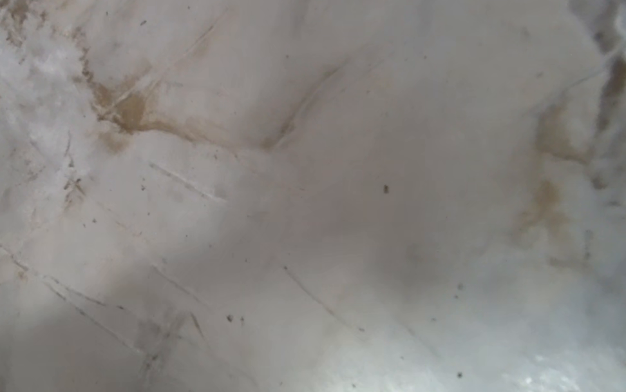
What is the direct line distance between point 54,131 and point 573,264 (cm)?
approx. 16.8 cm

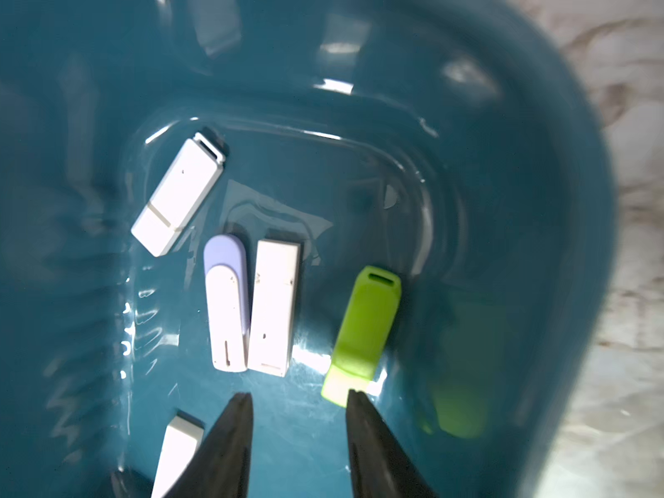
What is the direct line distance between point 630,379 and point 362,141 (cm)?
approx. 13.3 cm

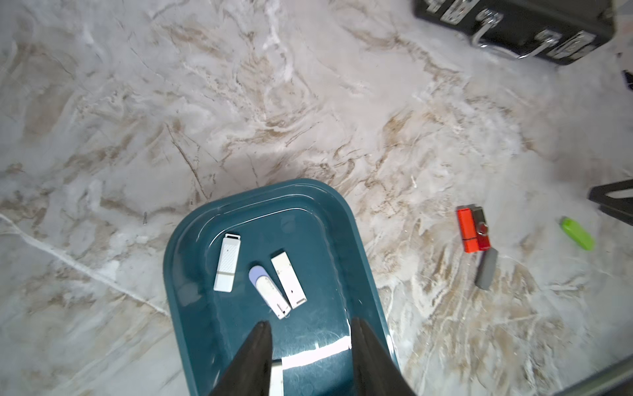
What is the direct line distance between point 557,349 and point 438,179 (cm)?
approx. 28.4 cm

